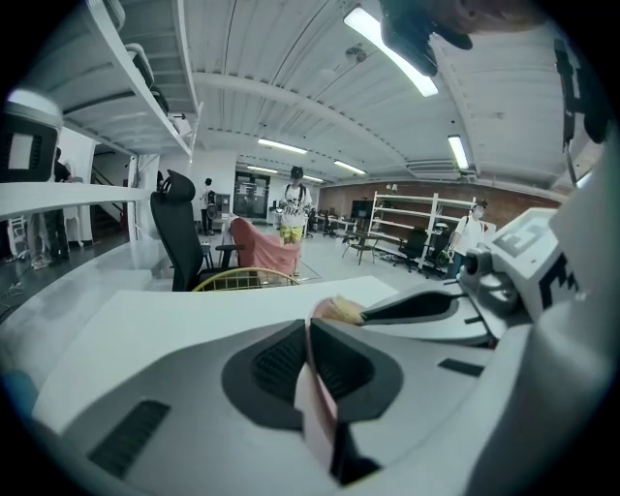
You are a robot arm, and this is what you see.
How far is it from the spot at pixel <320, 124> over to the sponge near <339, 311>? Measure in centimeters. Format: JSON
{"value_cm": 357.9}
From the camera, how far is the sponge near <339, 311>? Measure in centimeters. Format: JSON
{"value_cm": 13.3}
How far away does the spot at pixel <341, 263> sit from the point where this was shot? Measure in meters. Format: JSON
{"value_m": 3.029}
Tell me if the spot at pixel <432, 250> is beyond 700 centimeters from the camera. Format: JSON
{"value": false}
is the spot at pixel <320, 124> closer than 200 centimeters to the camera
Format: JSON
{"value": false}
